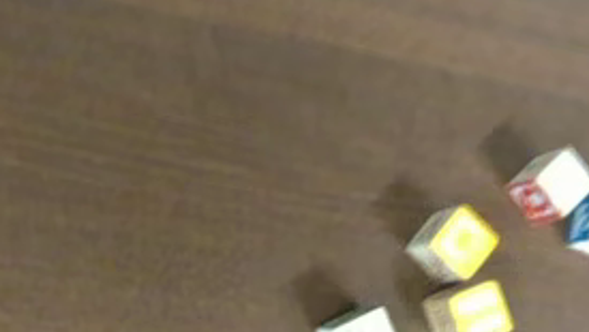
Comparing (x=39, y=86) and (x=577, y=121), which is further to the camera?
(x=577, y=121)

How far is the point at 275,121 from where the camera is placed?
39.8 cm

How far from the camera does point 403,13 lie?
17.25 inches

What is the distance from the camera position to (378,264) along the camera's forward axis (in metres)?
0.398

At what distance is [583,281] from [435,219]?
11.4cm

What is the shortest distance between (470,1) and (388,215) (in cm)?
15.1

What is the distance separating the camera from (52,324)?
33.7 centimetres

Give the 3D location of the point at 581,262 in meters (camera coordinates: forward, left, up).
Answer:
(0.439, -0.178, -0.061)

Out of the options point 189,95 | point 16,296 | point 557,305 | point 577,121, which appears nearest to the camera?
point 16,296

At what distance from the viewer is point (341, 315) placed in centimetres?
38.4

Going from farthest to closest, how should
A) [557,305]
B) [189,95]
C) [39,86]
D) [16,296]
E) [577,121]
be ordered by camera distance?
[577,121] → [557,305] → [189,95] → [39,86] → [16,296]

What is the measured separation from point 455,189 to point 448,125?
40 mm

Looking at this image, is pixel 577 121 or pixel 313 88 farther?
pixel 577 121

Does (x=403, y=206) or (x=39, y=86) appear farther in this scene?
(x=403, y=206)

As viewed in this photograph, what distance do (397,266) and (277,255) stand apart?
0.072m

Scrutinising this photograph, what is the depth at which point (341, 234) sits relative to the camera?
39.5 centimetres

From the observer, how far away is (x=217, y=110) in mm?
389

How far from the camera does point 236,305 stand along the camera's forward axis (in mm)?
368

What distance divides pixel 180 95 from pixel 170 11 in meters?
0.048

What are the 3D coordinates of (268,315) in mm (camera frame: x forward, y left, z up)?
(372, 14, -81)

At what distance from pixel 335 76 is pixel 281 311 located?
141 millimetres

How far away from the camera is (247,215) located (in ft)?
1.248

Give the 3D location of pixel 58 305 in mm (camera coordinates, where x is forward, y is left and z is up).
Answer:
(340, 119, -70)
